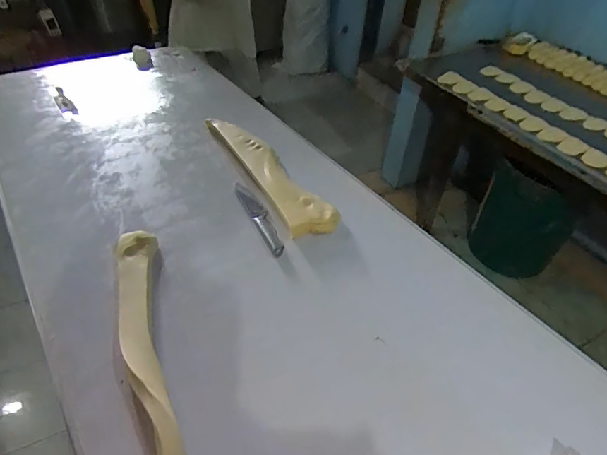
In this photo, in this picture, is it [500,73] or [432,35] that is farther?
[432,35]

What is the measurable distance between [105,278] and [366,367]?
0.534m

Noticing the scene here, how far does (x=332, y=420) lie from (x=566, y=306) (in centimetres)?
173.0

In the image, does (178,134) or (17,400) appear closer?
(178,134)

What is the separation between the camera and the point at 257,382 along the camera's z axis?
0.760 m

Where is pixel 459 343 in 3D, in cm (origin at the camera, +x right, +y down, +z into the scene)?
(28.8, 21.5, 76.7)

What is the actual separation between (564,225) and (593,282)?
307 mm

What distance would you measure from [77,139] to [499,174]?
1.770 m

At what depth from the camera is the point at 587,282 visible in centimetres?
191.4

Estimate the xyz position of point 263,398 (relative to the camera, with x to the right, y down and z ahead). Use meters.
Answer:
(-0.072, 0.308, 0.746)

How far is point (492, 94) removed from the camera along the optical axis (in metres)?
1.637

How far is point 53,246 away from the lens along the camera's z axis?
942 mm

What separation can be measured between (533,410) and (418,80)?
1.685 metres

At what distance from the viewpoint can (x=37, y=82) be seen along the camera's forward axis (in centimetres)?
149.0

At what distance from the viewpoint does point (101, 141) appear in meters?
1.218

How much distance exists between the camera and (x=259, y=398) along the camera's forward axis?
2.447ft

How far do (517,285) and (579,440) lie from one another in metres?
1.470

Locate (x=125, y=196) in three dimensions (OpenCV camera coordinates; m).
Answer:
(-0.443, -0.078, 1.033)

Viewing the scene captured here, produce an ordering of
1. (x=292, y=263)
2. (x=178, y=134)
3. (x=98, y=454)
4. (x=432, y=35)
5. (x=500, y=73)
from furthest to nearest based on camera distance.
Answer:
1. (x=432, y=35)
2. (x=500, y=73)
3. (x=178, y=134)
4. (x=292, y=263)
5. (x=98, y=454)

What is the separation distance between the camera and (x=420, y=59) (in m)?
1.907

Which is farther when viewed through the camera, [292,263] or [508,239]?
[508,239]

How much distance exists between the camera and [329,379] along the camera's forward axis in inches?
29.94

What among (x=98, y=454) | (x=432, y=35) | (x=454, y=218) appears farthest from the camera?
(x=454, y=218)
